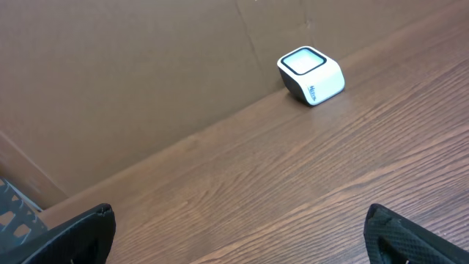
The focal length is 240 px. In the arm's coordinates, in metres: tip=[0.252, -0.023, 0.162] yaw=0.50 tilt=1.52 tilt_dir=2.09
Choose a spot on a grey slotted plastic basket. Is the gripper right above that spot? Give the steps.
Grey slotted plastic basket: pixel (20, 219)
Spot straight below the gripper: below the picture
Gap right in the picture ≈ -0.298 m
Gap up in the picture ≈ 0.129 m
Picture right, in the arm's axes = (cos(yaw), sin(yaw)) = (cos(0.50), sin(0.50)) = (0.878, 0.479)
Picture up, in the arm's axes = (-sin(yaw), cos(yaw)) = (-0.479, 0.878)
Move = gap right × picture right + gap up × picture up = -0.298 × (0.878, 0.479) + 0.129 × (-0.479, 0.878) = (-0.323, -0.029) m
Goal = tip + move = (0.252, -0.023) + (-0.323, -0.029) = (-0.071, -0.052) m
Distance to move = √((-0.323)² + (-0.029)²) = 0.324 m
Lined up (within 0.02 m)? 0.324 ≥ 0.02, so no
